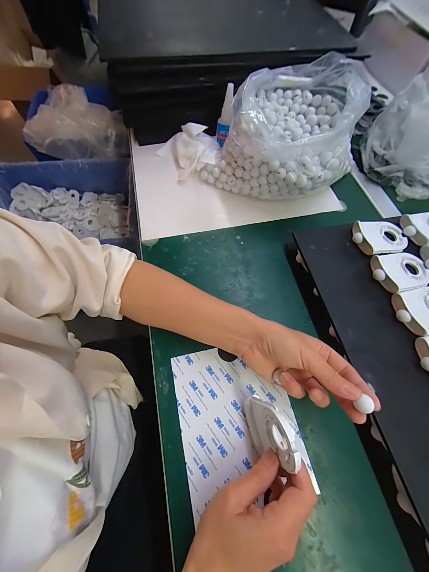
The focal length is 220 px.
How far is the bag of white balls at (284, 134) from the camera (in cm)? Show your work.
Opposite edges: (197, 167), (351, 167)
True size: about 27.1 cm
Size in pixels = 351 - 197 = 154 px
Depth = focal length * true size / size in pixels = 220 * 27.1 / 154 = 38.7 cm
